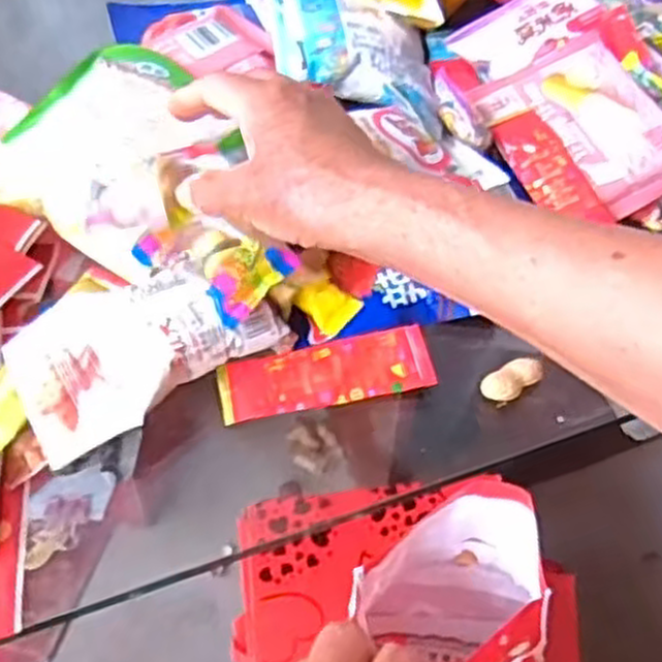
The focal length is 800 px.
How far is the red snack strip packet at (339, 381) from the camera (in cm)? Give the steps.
Endpoints: (219, 396), (430, 354)
Actual size ≈ 11.1 cm
Size in pixels = √((430 - 219)² + (396 - 354)²) = 215 px
Depth = focal length · actual size / size in pixels = 800 · 11.1 / 215 = 41.3 cm
